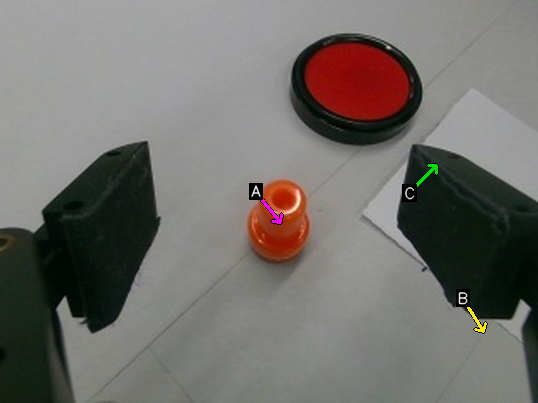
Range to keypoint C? 95 mm
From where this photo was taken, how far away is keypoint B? 152 mm
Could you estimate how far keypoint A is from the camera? 134 mm
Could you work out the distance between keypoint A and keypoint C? 58 mm
